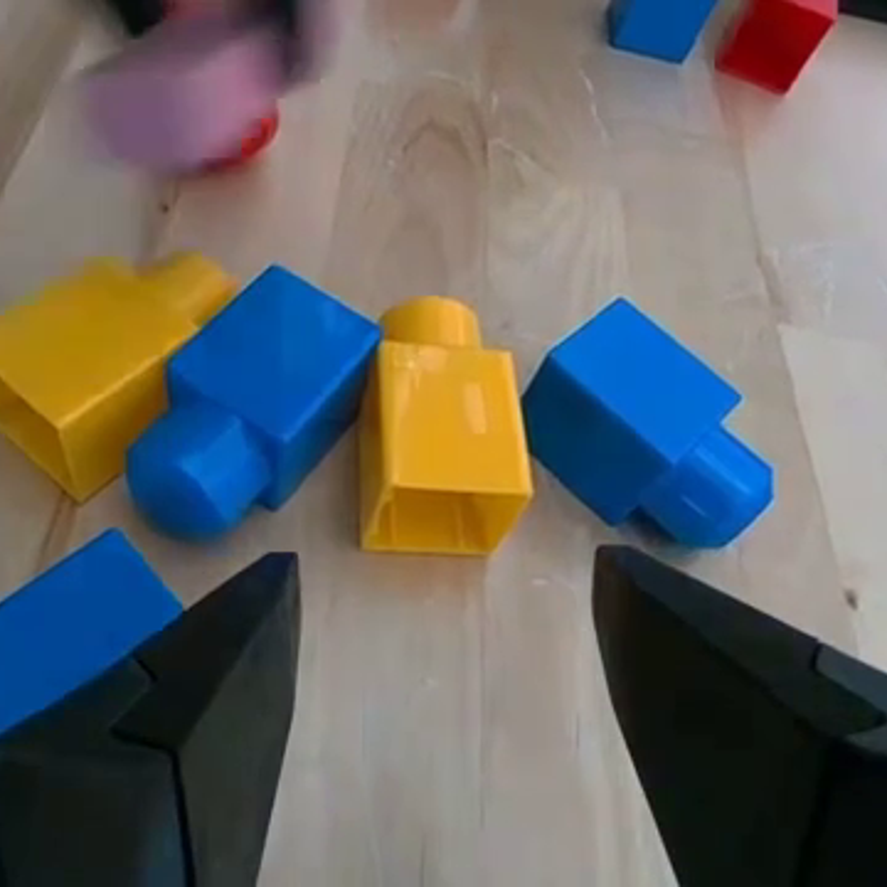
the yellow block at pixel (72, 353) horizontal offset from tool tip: Left 7.0cm.
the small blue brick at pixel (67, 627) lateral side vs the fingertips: Left.
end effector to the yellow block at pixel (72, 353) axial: 6.2cm.
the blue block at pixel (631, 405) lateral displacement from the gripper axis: Right 4.9cm.
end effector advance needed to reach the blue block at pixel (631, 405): 7.5cm.
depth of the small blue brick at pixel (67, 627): 13.2cm.
